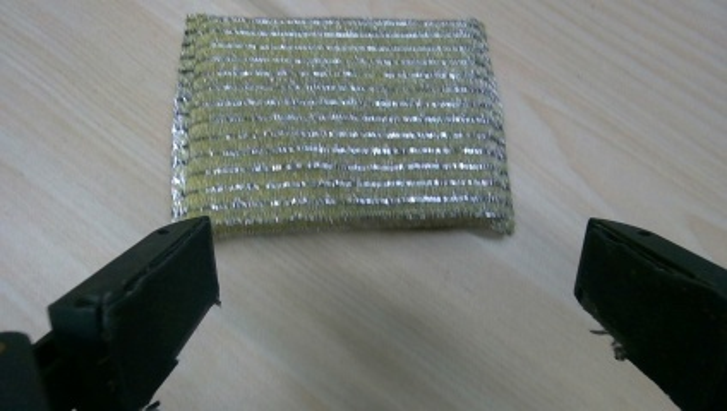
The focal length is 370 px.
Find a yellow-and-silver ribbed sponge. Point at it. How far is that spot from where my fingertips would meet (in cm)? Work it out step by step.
Where the fingertips would meet: at (392, 226), depth ≈ 11.2 cm
Yellow-and-silver ribbed sponge: at (336, 132), depth ≈ 14.2 cm
Ahead = object depth - fingertip depth = 14.2 - 11.2 = 3.0 cm
Right of the fingertips ≈ -1.9 cm
Down from the fingertips ≈ -3.4 cm
Straight-line distance = √(ahead² + right² + down²) = √(3.0² + (-1.9)² + (-3.4)²) = 4.9 cm
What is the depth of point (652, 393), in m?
0.14
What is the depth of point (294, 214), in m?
0.13
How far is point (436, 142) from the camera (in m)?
0.14
